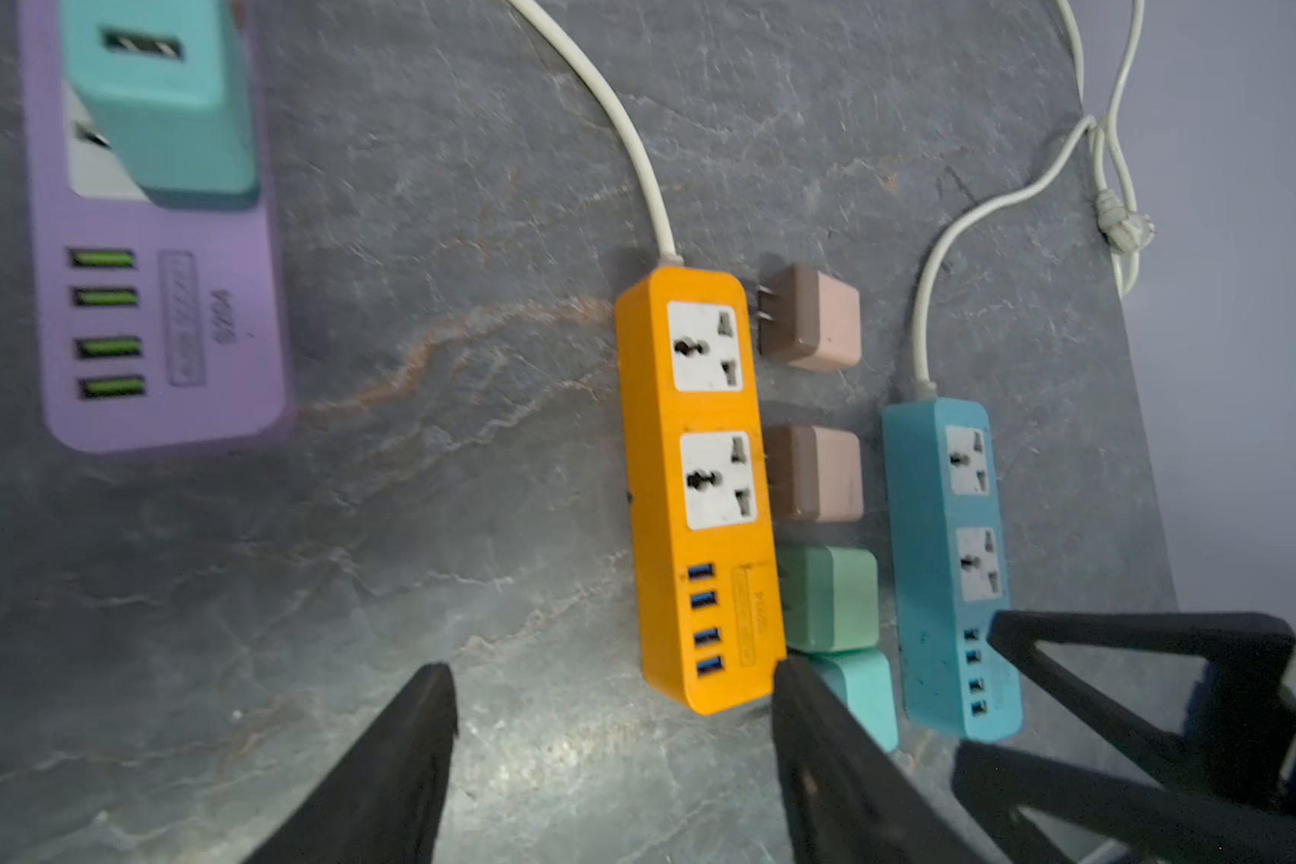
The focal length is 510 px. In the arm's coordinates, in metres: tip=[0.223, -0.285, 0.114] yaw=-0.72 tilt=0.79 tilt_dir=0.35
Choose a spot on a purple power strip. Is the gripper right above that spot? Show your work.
Purple power strip: pixel (209, 320)
Going straight down, the gripper lands at: (473, 611)
Gap right in the picture ≈ -0.081 m
Gap up in the picture ≈ 0.080 m
Picture right, in the arm's axes = (cos(yaw), sin(yaw)) = (cos(-0.72), sin(-0.72)) = (0.752, -0.659)
Picture up, in the arm's axes = (-sin(yaw), cos(yaw)) = (0.659, 0.752)
Move = gap right × picture right + gap up × picture up = -0.081 × (0.752, -0.659) + 0.080 × (0.659, 0.752) = (-0.008, 0.114) m
Goal = tip + move = (0.223, -0.285) + (-0.008, 0.114) = (0.215, -0.171) m
Length of the move = √((-0.008)² + 0.114²) = 0.114 m
Lined up (within 0.02 m)? 0.114 ≥ 0.02, so no
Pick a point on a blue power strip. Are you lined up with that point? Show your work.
Blue power strip: pixel (960, 682)
Going straight down, the gripper lands at: (473, 611)
Gap right in the picture ≈ 0.228 m
Gap up in the picture ≈ -0.043 m
Picture right, in the arm's axes = (cos(yaw), sin(yaw)) = (cos(-0.72), sin(-0.72)) = (0.752, -0.659)
Picture up, in the arm's axes = (-sin(yaw), cos(yaw)) = (0.659, 0.752)
Move = gap right × picture right + gap up × picture up = 0.228 × (0.752, -0.659) + (-0.043) × (0.659, 0.752) = (0.143, -0.183) m
Goal = tip + move = (0.223, -0.285) + (0.143, -0.183) = (0.366, -0.468) m
Length of the move = √(0.143² + (-0.183)²) = 0.232 m
Lined up (within 0.02 m)? 0.232 ≥ 0.02, so no
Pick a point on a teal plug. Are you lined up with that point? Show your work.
Teal plug: pixel (829, 578)
Going straight down, the gripper lands at: (473, 611)
Gap right in the picture ≈ 0.148 m
Gap up in the picture ≈ 0.006 m
Picture right, in the arm's axes = (cos(yaw), sin(yaw)) = (cos(-0.72), sin(-0.72)) = (0.752, -0.659)
Picture up, in the arm's axes = (-sin(yaw), cos(yaw)) = (0.659, 0.752)
Move = gap right × picture right + gap up × picture up = 0.148 × (0.752, -0.659) + 0.006 × (0.659, 0.752) = (0.115, -0.093) m
Goal = tip + move = (0.223, -0.285) + (0.115, -0.093) = (0.338, -0.378) m
Length of the move = √(0.115² + (-0.093)²) = 0.148 m
Lined up (within 0.02 m)? 0.148 ≥ 0.02, so no
